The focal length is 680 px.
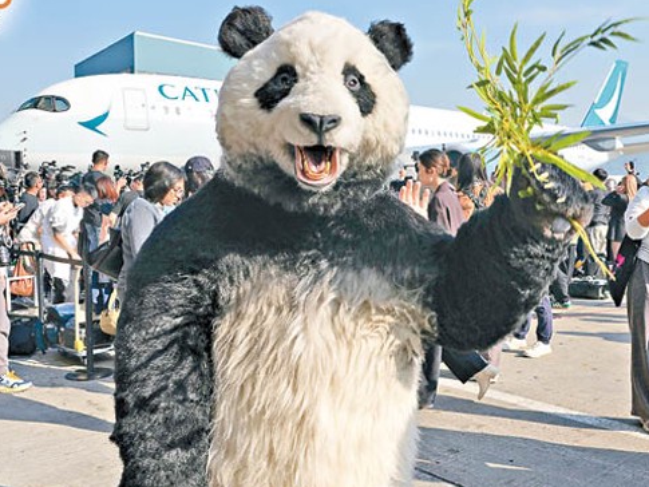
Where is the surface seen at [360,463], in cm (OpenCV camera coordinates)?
(8, 50, 154)

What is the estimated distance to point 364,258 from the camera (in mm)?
1558

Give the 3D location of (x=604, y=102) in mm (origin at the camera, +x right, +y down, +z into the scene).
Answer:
(14077, -7107, 33867)

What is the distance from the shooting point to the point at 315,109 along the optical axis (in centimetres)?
144

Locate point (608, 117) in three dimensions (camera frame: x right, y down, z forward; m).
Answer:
(14.58, -6.50, 34.59)

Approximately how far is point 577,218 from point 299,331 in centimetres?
64

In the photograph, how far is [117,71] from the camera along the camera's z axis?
30.8 metres

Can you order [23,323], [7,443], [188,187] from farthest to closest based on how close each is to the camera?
[23,323]
[188,187]
[7,443]

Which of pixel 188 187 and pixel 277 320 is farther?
pixel 188 187

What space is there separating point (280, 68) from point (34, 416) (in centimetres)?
368

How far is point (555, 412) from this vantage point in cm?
453

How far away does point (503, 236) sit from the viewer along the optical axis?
4.49ft

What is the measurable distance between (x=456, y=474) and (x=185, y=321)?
2474 mm

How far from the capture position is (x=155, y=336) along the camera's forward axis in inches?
59.1

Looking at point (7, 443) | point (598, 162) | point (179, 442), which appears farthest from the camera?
point (598, 162)

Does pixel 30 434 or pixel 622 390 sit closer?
pixel 30 434

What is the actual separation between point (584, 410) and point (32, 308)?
6.27 m

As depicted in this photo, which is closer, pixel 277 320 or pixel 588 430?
pixel 277 320

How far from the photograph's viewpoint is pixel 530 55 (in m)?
1.14

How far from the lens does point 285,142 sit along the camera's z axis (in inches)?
59.3

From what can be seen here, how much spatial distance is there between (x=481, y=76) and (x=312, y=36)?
523 millimetres

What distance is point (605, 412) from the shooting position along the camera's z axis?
4.53 metres

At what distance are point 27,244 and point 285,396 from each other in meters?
7.07
